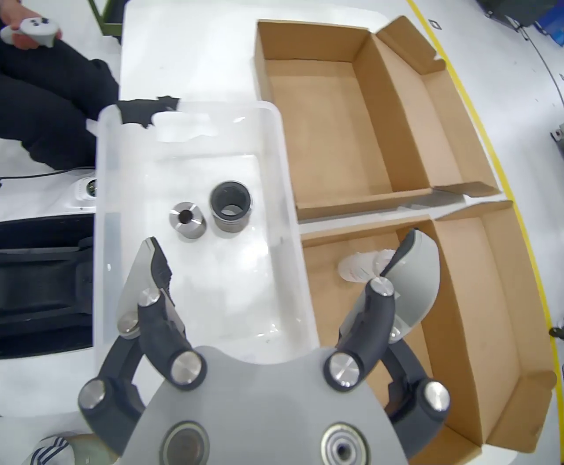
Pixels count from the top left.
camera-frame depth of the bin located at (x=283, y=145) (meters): 0.240
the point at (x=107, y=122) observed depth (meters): 0.217
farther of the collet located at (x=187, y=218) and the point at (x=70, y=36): point at (x=70, y=36)
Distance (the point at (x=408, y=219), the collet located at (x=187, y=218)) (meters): 0.287
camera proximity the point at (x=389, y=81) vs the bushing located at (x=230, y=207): bushing located at (x=230, y=207)
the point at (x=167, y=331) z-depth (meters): 0.072
